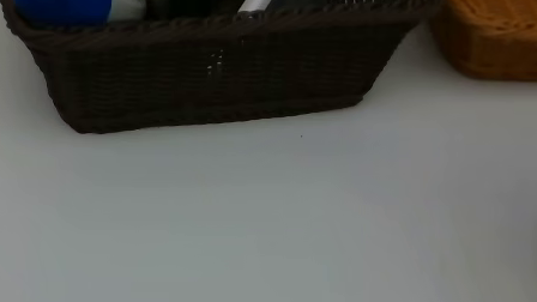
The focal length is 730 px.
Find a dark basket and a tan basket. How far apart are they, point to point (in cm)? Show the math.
Dark basket: at (217, 71), depth: about 50.1 cm
Tan basket: at (500, 28), depth: about 54.6 cm
Difference in the image plane: about 21.7 cm
Depth difference = 54.6 - 50.1 = 4.5 cm
Distance = sqrt(difference in the image plane^2 + depth difference^2) = sqrt(21.7^2 + 4.5^2) = 22.2 cm
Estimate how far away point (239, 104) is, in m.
0.54
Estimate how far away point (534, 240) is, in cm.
49.3
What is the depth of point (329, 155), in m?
0.53
